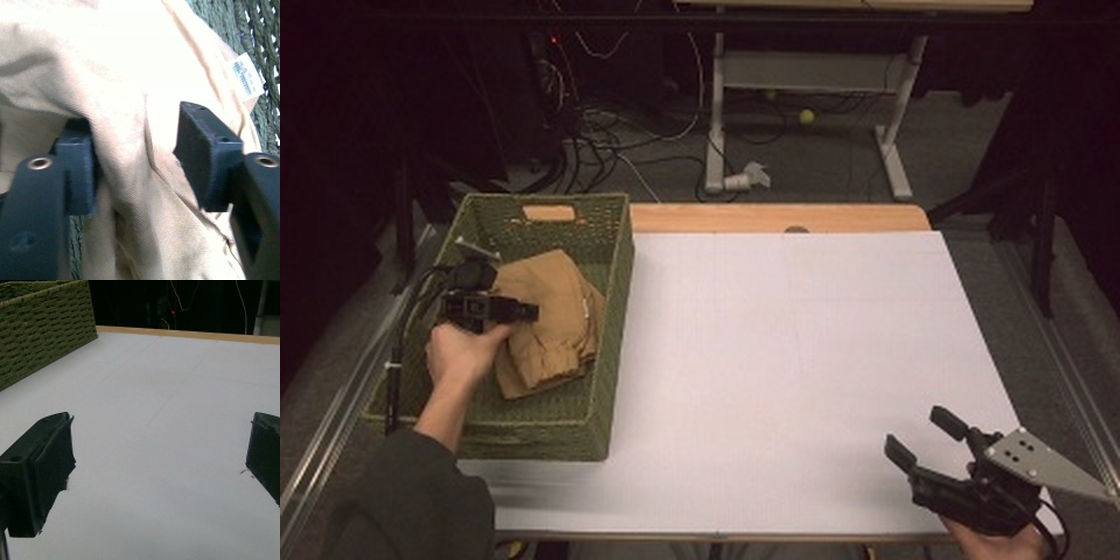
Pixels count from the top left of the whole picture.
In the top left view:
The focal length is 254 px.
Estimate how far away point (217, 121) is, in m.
0.09
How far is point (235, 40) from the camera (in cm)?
19.5
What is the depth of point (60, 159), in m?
0.08
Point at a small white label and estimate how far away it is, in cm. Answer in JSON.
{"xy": [245, 74], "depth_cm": 17.9}
